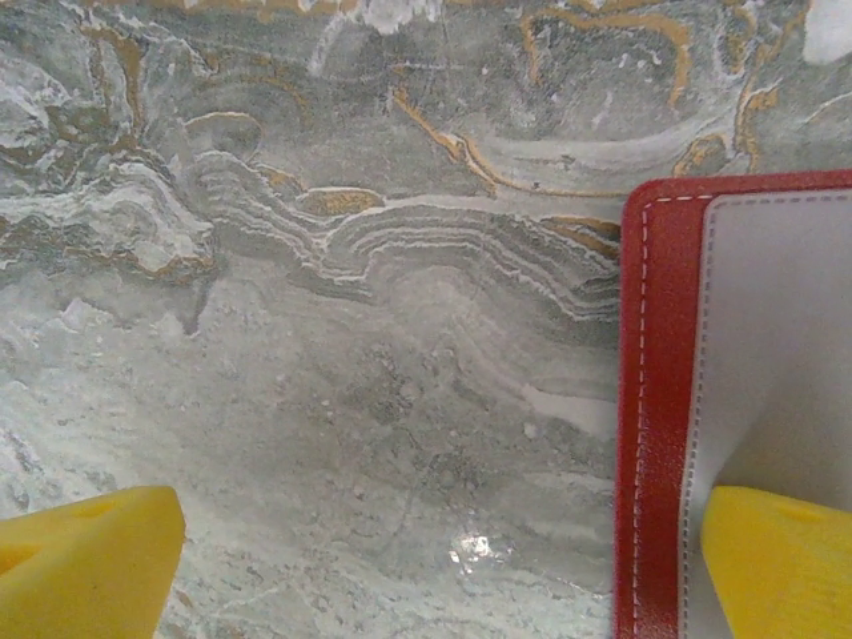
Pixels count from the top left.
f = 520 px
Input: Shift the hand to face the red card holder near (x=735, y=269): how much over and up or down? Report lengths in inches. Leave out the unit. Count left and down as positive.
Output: -1.9, -1.7
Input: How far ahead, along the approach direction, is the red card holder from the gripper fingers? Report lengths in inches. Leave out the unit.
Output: 0.4
